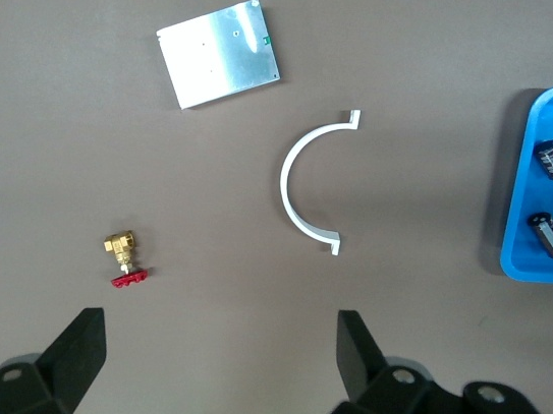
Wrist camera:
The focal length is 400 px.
Operator: If you trim the photo inward from its right edge, which gets cut off first, the curved white strip or the electrolytic capacitor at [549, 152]?
Options: the curved white strip | the electrolytic capacitor
Robot: the electrolytic capacitor
Operator: If I drag the electrolytic capacitor straight toward the curved white strip, which way does it move in the image, left or right?
Options: right | left
Robot: left
Operator: Turn the image a quarter turn counterclockwise. Which of the curved white strip or the electrolytic capacitor would then be further right?
Options: the electrolytic capacitor | the curved white strip
Robot: the curved white strip
